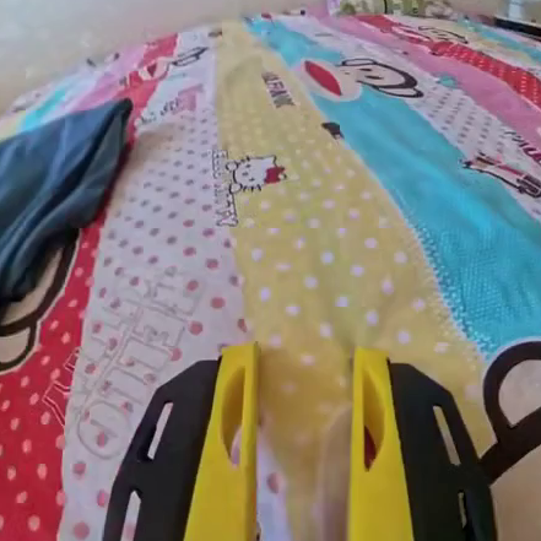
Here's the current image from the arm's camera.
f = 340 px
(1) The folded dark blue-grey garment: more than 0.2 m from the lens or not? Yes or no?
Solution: yes
